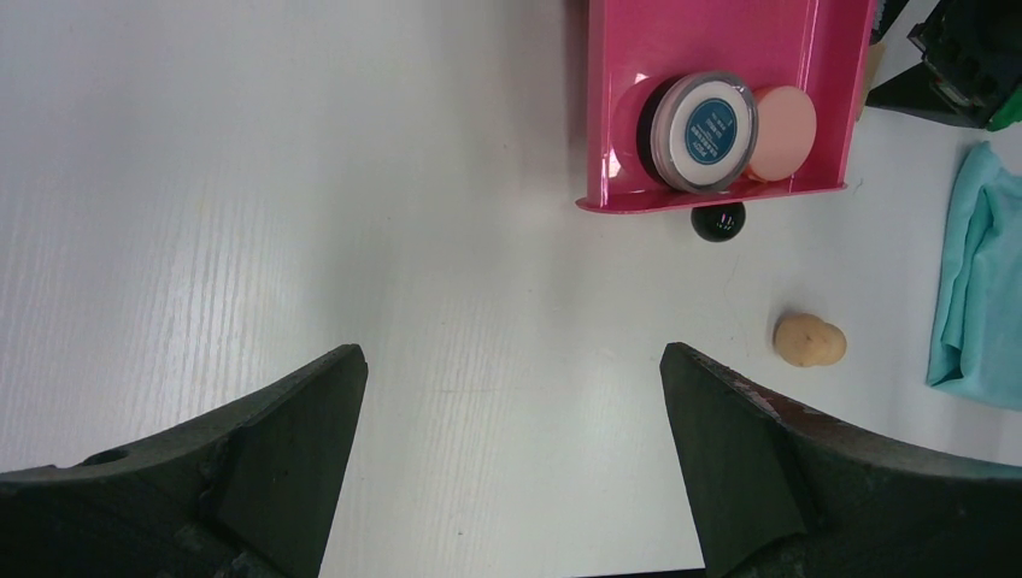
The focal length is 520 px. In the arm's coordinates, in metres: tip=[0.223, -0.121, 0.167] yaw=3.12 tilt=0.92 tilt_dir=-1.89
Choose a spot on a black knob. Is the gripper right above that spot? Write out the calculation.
Black knob: pixel (718, 219)
Spot straight below the gripper: (416, 318)
Error right in the picture ~ 0.161 m
Error up in the picture ~ 0.053 m
Picture right, in the arm's axes = (cos(yaw), sin(yaw)) = (cos(3.12), sin(3.12)) = (-1.000, 0.022)
Picture up, in the arm's axes = (-sin(yaw), cos(yaw)) = (-0.022, -1.000)
Move = error right * picture right + error up * picture up = 0.161 * (-1.000, 0.022) + 0.053 * (-0.022, -1.000) = (-0.162, -0.049) m
Target = tip + move = (0.223, -0.121) + (-0.162, -0.049) = (0.061, -0.170) m
Length of the move = sqrt((-0.162)**2 + (-0.049)**2) = 0.169 m
Lined up (within 0.02 m)? 0.169 >= 0.02, so no
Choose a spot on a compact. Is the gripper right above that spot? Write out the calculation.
Compact: pixel (705, 127)
Spot straight below the gripper: (416, 318)
Error right in the picture ~ 0.142 m
Error up in the picture ~ 0.101 m
Picture right, in the arm's axes = (cos(yaw), sin(yaw)) = (cos(3.12), sin(3.12)) = (-1.000, 0.022)
Picture up, in the arm's axes = (-sin(yaw), cos(yaw)) = (-0.022, -1.000)
Move = error right * picture right + error up * picture up = 0.142 * (-1.000, 0.022) + 0.101 * (-0.022, -1.000) = (-0.144, -0.098) m
Target = tip + move = (0.223, -0.121) + (-0.144, -0.098) = (0.079, -0.219) m
Length of the move = sqrt((-0.144)**2 + (-0.098)**2) = 0.174 m
Lined up (within 0.02 m)? 0.174 >= 0.02, so no
